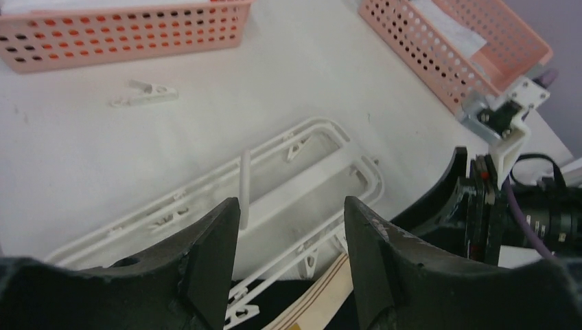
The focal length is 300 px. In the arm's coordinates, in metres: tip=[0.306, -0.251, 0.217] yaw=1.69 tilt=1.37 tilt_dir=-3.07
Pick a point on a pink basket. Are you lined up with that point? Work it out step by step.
Pink basket: pixel (51, 40)
Spot straight below the gripper: (246, 265)
Error right in the picture ≈ -0.226 m
Error up in the picture ≈ 0.206 m
Picture right, in the arm's axes = (cos(yaw), sin(yaw)) = (cos(1.69), sin(1.69)) = (-0.119, 0.993)
Picture up, in the arm's axes = (-sin(yaw), cos(yaw)) = (-0.993, -0.119)
Move = error right × picture right + error up × picture up = -0.226 × (-0.119, 0.993) + 0.206 × (-0.993, -0.119) = (-0.178, -0.249) m
New position = tip + move = (0.306, -0.251) + (-0.178, -0.249) = (0.128, -0.500) m
Distance to move = √((-0.178)² + (-0.249)²) = 0.306 m
Lined up (within 0.02 m)? 0.306 ≥ 0.02, so no
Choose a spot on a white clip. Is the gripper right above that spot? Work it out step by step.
White clip: pixel (156, 93)
Spot straight below the gripper: (246, 265)
Error right in the picture ≈ -0.124 m
Error up in the picture ≈ 0.189 m
Picture right, in the arm's axes = (cos(yaw), sin(yaw)) = (cos(1.69), sin(1.69)) = (-0.119, 0.993)
Picture up, in the arm's axes = (-sin(yaw), cos(yaw)) = (-0.993, -0.119)
Move = error right × picture right + error up × picture up = -0.124 × (-0.119, 0.993) + 0.189 × (-0.993, -0.119) = (-0.173, -0.146) m
New position = tip + move = (0.306, -0.251) + (-0.173, -0.146) = (0.133, -0.397) m
Distance to move = √((-0.173)² + (-0.146)²) = 0.226 m
Lined up (within 0.02 m)? 0.226 ≥ 0.02, so no
